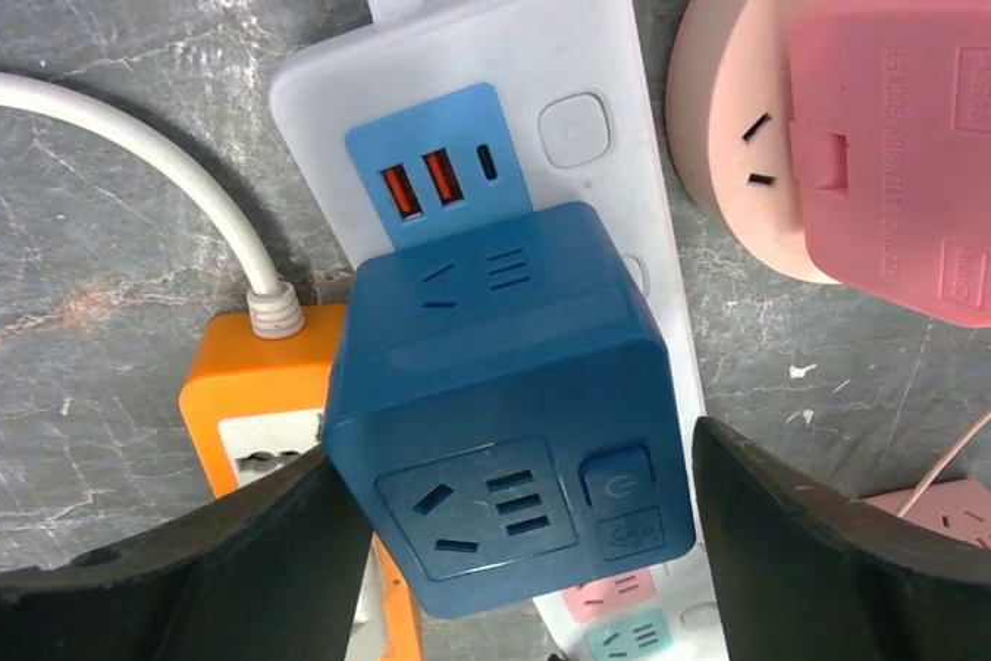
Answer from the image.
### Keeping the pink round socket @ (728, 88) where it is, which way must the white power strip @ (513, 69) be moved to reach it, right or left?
right

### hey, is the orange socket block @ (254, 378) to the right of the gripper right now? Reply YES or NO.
NO

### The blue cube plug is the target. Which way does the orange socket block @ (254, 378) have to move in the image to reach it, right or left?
right

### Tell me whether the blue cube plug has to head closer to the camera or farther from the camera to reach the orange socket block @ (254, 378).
farther

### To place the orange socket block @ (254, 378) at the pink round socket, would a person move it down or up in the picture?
up

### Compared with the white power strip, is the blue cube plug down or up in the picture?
down

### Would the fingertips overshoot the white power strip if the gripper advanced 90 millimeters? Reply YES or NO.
YES

